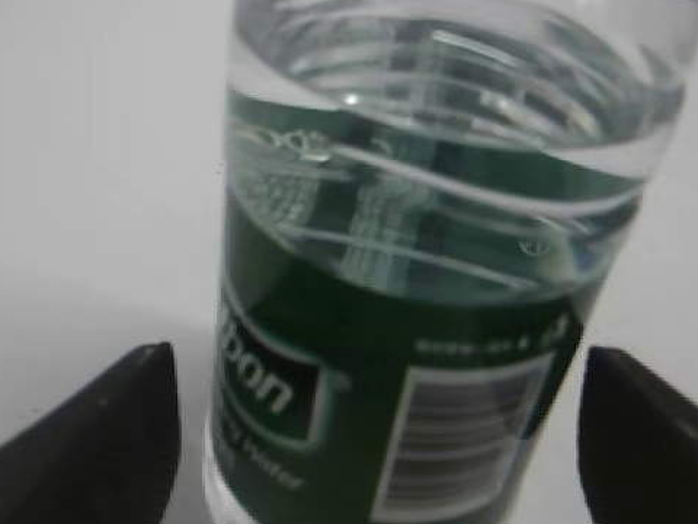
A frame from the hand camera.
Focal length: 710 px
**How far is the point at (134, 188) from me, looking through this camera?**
236mm

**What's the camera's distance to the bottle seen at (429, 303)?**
86mm

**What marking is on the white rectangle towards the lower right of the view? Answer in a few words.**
A barcode of dark stripes

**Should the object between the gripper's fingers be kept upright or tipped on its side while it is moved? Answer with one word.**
Upright

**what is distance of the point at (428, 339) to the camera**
89mm

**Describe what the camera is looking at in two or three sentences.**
A clear container holding a clear liquid, with a dark green printed label, fills most of the view against a plain pale grey-white background. Two blurry dark shapes, probably the gripper's fingertips, show at the left and right sides. The picture is slightly out of focus.

